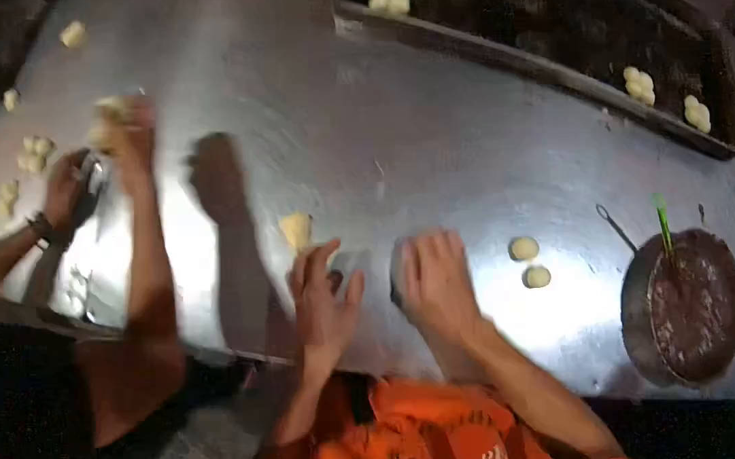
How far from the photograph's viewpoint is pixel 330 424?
449 millimetres

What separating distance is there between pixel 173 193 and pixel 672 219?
33.34 inches

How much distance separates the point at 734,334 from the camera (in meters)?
0.523

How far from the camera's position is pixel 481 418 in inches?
14.55

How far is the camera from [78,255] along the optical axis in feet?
1.905

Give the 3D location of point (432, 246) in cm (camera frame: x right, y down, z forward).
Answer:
(7.9, 2.1, 51.2)

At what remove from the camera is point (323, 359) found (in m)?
0.433

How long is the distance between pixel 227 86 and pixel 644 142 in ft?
2.344

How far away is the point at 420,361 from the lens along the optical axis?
550 mm

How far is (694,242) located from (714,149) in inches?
9.22

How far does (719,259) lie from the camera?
0.535 metres

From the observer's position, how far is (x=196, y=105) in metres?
0.633

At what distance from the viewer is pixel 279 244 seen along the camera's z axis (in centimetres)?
56.6

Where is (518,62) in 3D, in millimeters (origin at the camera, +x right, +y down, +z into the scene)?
(246, -280, 619)

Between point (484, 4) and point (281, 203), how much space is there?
48.8 centimetres

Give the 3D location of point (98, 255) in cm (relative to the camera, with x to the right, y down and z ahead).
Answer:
(-44.0, 3.1, 58.5)
